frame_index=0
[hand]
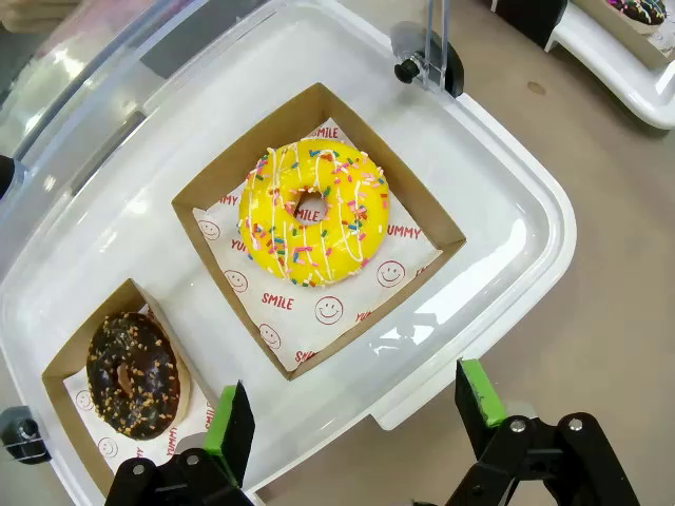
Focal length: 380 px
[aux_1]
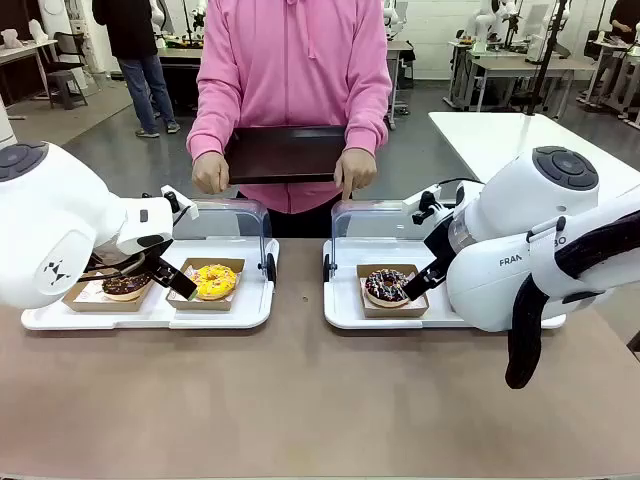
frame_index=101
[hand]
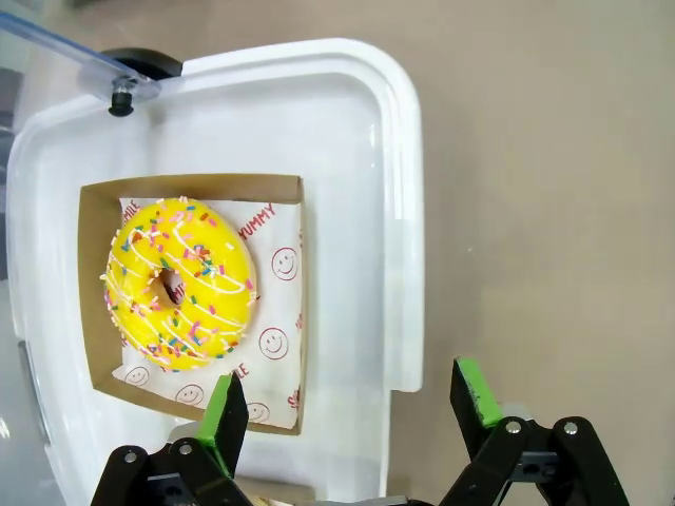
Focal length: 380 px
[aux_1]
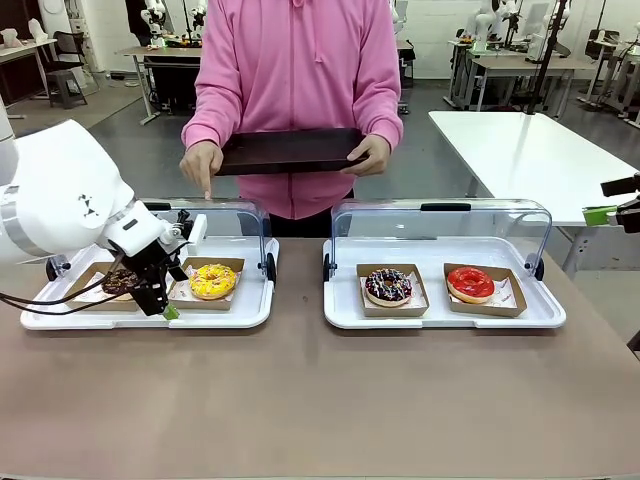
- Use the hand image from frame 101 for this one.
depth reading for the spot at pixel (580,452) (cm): 7.3
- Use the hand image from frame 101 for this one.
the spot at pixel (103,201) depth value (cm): 20.6
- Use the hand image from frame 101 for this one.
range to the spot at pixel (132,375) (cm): 21.8
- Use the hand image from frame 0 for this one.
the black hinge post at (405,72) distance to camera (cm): 21.2
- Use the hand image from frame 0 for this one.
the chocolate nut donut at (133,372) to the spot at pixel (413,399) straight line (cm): 17.7
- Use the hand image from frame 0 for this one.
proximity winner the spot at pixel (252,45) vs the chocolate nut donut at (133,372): chocolate nut donut at (133,372)
